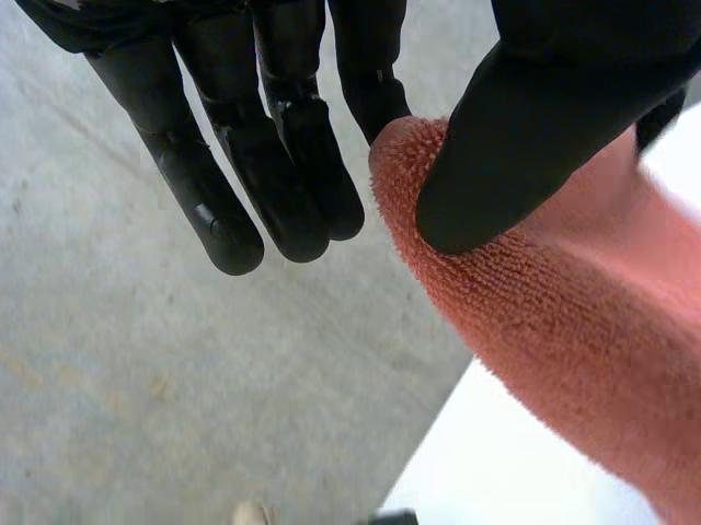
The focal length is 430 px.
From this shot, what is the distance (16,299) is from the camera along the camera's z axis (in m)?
0.659

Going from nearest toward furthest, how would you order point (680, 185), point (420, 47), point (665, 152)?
point (680, 185) < point (665, 152) < point (420, 47)

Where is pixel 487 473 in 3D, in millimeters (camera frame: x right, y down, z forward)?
(168, 256, 527)

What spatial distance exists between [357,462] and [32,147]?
0.760 metres

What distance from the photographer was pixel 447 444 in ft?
2.181

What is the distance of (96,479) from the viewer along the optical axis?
633 mm

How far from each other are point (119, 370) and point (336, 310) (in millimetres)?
362

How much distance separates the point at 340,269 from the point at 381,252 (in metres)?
0.089

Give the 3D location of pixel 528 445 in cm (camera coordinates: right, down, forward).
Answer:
(20.6, 21.0, 49.8)

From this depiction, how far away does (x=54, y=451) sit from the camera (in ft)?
2.060

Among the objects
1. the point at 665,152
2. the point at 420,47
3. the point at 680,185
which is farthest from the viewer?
the point at 420,47

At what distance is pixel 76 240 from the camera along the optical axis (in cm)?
69.6

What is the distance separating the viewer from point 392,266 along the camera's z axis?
32.03 inches

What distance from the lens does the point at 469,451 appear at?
1.961 ft

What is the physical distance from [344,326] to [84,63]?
0.662 metres

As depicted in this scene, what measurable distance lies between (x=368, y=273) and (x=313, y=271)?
0.102 metres

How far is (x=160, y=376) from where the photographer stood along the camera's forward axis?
0.682 m

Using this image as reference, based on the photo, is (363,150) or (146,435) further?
(363,150)

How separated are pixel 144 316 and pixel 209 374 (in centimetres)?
14.2

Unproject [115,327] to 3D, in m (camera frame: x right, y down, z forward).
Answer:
(-0.377, 0.098, 0.683)

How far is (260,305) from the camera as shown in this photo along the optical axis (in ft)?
2.433

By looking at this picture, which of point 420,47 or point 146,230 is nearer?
point 146,230
